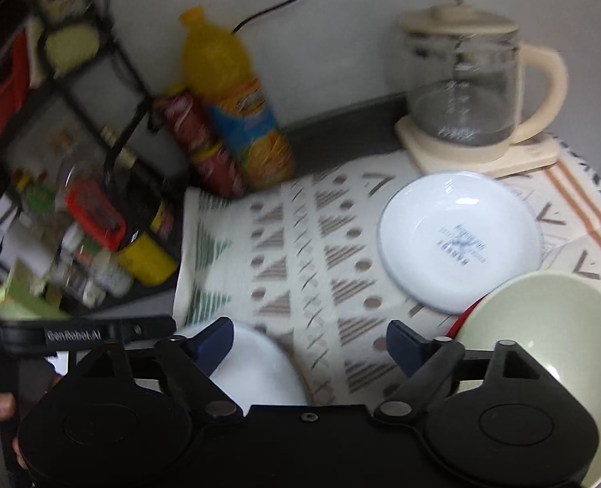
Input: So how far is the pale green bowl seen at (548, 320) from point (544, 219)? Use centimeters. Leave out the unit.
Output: 17.8
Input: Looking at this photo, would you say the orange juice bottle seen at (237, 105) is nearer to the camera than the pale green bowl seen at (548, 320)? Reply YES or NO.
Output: NO
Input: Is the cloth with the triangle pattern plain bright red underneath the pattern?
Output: No, its background is white
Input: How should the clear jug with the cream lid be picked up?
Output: By its handle, keeping it upright
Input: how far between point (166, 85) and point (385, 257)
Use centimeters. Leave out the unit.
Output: 37.9
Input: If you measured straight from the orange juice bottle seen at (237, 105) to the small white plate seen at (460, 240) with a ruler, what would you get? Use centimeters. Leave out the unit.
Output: 29.9
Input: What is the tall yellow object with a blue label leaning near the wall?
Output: A plastic bottle
